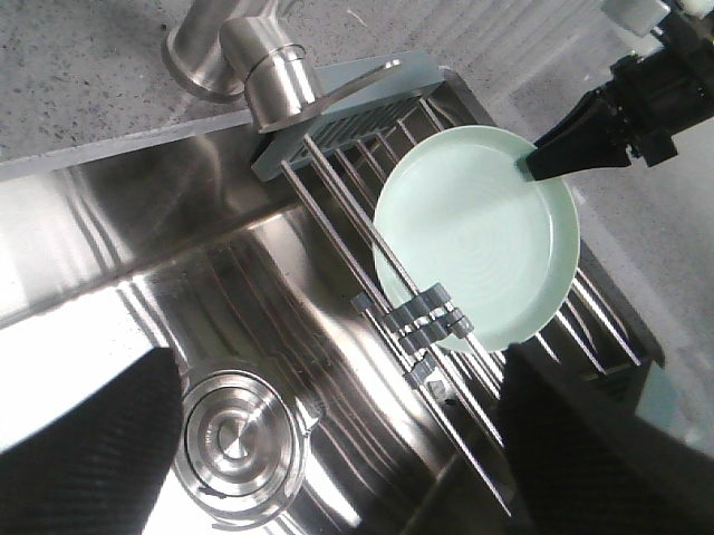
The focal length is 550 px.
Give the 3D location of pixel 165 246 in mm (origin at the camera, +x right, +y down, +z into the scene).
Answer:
(-144, 2, 446)

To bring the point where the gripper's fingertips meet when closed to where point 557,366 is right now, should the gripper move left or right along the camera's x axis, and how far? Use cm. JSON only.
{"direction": "right", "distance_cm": 4.1}

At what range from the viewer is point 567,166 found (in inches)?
17.61

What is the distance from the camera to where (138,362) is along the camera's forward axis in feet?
0.33

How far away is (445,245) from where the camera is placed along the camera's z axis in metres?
0.49

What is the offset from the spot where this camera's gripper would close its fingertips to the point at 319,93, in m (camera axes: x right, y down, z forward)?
(-0.012, -0.111, 0.169)

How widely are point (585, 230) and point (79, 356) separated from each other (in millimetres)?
499

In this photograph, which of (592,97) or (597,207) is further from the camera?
(597,207)

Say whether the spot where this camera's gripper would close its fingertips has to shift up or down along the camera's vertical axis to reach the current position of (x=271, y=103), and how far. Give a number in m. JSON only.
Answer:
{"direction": "up", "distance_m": 0.104}

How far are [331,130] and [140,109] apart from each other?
166mm

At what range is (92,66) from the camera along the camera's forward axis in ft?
0.95

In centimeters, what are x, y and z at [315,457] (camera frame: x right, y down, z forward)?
(-2.5, 19.5, 50.2)

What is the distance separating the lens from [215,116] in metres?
0.32

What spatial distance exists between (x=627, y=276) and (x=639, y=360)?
9.2cm

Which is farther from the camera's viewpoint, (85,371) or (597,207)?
(597,207)

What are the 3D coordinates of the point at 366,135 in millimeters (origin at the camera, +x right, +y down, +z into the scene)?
(22, -101, 503)

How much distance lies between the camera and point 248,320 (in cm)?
51.1

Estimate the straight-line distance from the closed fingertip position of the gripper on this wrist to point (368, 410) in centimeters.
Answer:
45.4

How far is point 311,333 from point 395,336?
7.06 inches

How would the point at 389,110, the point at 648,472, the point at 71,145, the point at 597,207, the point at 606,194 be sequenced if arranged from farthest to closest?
1. the point at 606,194
2. the point at 597,207
3. the point at 389,110
4. the point at 71,145
5. the point at 648,472

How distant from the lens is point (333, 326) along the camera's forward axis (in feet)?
1.85

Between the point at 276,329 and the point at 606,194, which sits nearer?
the point at 276,329

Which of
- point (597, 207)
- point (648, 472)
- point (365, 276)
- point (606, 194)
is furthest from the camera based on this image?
point (606, 194)

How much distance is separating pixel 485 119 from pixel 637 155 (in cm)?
16.6

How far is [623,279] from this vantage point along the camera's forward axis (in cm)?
58.7

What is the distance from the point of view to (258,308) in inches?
20.60

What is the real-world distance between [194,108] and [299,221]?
256 mm
